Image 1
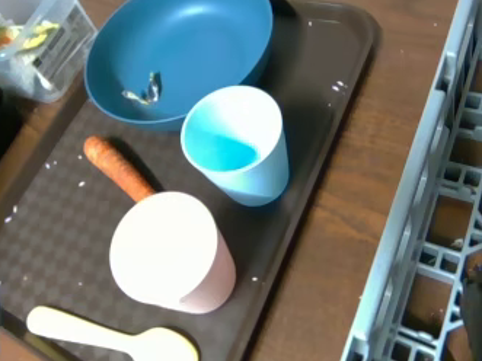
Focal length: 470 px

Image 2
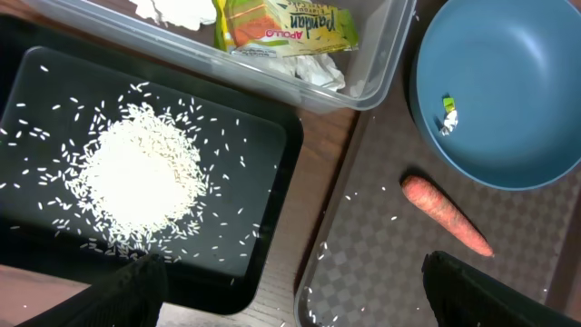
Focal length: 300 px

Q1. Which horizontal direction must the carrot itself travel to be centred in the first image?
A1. right

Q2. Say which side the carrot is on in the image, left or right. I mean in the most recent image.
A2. right

